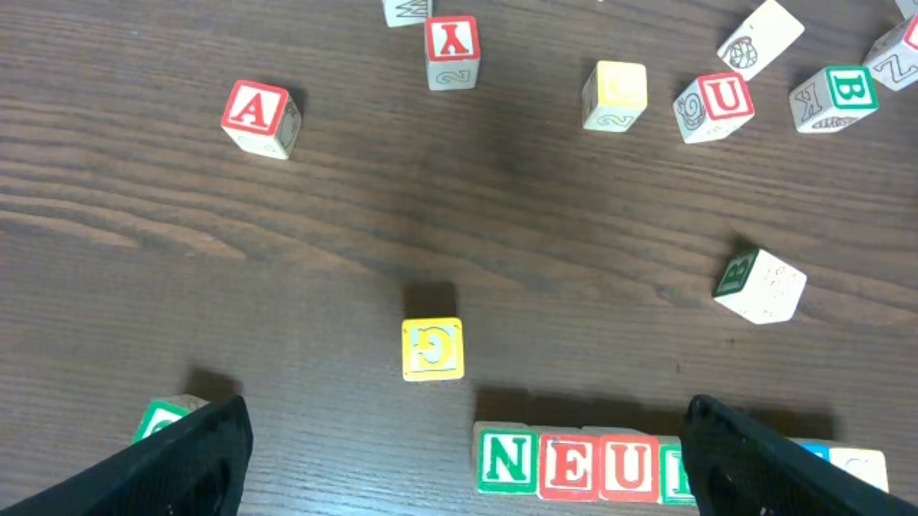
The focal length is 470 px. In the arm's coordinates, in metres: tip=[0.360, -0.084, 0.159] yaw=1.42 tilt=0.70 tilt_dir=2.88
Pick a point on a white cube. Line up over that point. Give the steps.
White cube: at (769, 29)
Going straight down, the gripper lands at: (430, 392)
Error right in the picture: about 0.207 m
Error up in the picture: about 0.223 m
Picture right, in the arm's axes = (cos(yaw), sin(yaw)) = (cos(1.42), sin(1.42)) = (0.150, 0.989)
Picture up, in the arm's axes = (-sin(yaw), cos(yaw)) = (-0.989, 0.150)
Move = error right * picture right + error up * picture up = 0.207 * (0.150, 0.989) + 0.223 * (-0.989, 0.150) = (-0.189, 0.238) m
Target = tip + move = (0.360, -0.084) + (-0.189, 0.238) = (0.171, 0.154) m
Length of the move = sqrt((-0.189)^2 + 0.238^2) = 0.304 m
Lined up to begin with (within 0.02 m)? 0.304 >= 0.02, so no
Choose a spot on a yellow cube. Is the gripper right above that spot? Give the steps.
Yellow cube: at (432, 336)
Going straight down, the gripper lands at: (430, 392)
Error right in the picture: about -0.001 m
Error up in the picture: about 0.028 m
Picture right, in the arm's axes = (cos(yaw), sin(yaw)) = (cos(1.42), sin(1.42)) = (0.150, 0.989)
Picture up, in the arm's axes = (-sin(yaw), cos(yaw)) = (-0.989, 0.150)
Move = error right * picture right + error up * picture up = -0.001 * (0.150, 0.989) + 0.028 * (-0.989, 0.150) = (-0.028, 0.003) m
Target = tip + move = (0.360, -0.084) + (-0.028, 0.003) = (0.332, -0.081) m
Length of the move = sqrt((-0.028)^2 + 0.003^2) = 0.028 m
Lined up (within 0.02 m)? 0.028 >= 0.02, so no
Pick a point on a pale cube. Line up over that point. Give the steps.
Pale cube: at (617, 83)
Going straight down, the gripper lands at: (430, 392)
Error right in the picture: about 0.104 m
Error up in the picture: about 0.177 m
Picture right, in the arm's axes = (cos(yaw), sin(yaw)) = (cos(1.42), sin(1.42)) = (0.150, 0.989)
Picture up, in the arm's axes = (-sin(yaw), cos(yaw)) = (-0.989, 0.150)
Move = error right * picture right + error up * picture up = 0.104 * (0.150, 0.989) + 0.177 * (-0.989, 0.150) = (-0.159, 0.129) m
Target = tip + move = (0.360, -0.084) + (-0.159, 0.129) = (0.201, 0.045) m
Length of the move = sqrt((-0.159)^2 + 0.129^2) = 0.205 m
Lined up to begin with (within 0.02 m)? 0.205 >= 0.02, so no
